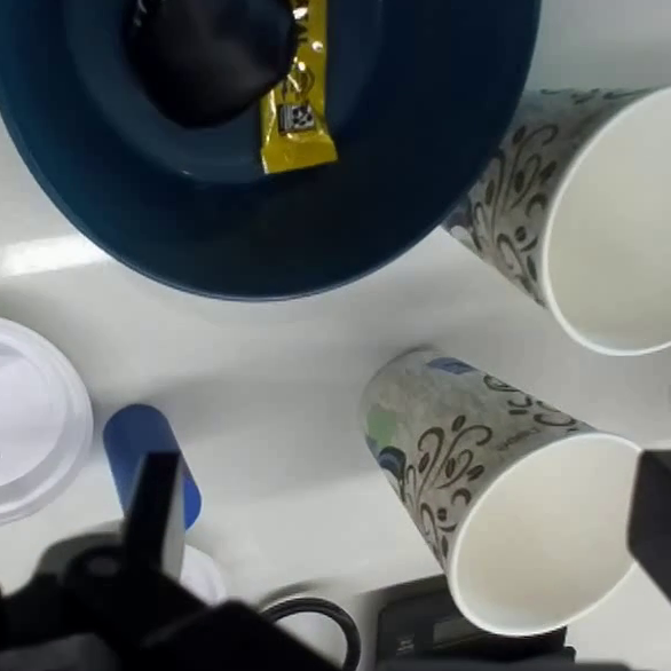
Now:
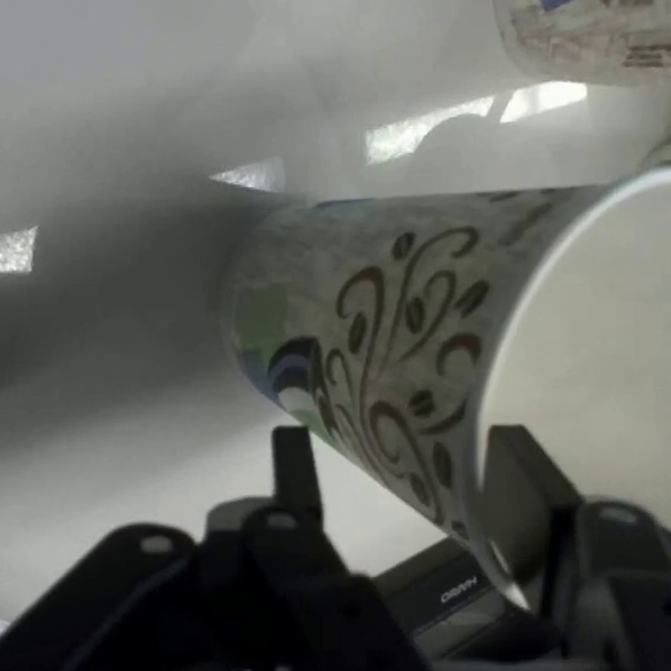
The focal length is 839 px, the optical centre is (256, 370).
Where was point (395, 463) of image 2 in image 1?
[427, 535]
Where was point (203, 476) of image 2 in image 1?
[334, 494]
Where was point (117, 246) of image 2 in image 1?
[311, 363]
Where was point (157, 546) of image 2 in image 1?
on the gripper
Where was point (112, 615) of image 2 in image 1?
on the gripper
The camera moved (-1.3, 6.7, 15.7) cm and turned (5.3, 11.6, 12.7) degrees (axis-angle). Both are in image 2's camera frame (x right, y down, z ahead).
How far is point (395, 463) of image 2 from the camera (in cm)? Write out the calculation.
Match in image 1: (427, 535)
Lens distortion: small
Corrected for the turn = (427, 535) rotated by (-5.3, -11.6, -12.7) degrees = (298, 589)
Disparity in y = 589 - 463 = 126 px
Pixels from centre = 589 - 370 = 219 px
Depth = (focal length * move down - pixels from centre * move ahead) / disparity = (839 * 6.7 - 219 * 15.7) / 126 = (5621.3 - 3438.3) / 126 = 2183 / 126 = 17.3 cm
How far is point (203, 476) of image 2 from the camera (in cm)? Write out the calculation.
Match in image 1: (334, 494)
Lens distortion: small
Corrected for the turn = (334, 494) rotated by (-5.3, -11.6, -12.7) degrees = (199, 572)
Disparity in y = 572 - 476 = 96 px
Pixels from centre = 572 - 370 = 202 px
Depth = (focal length * move down - pixels from centre * move ahead) / disparity = (839 * 6.7 - 202 * 15.7) / 96 = (5621.3 - 3171.4) / 96 = 2449.9 / 96 = 25.5 cm
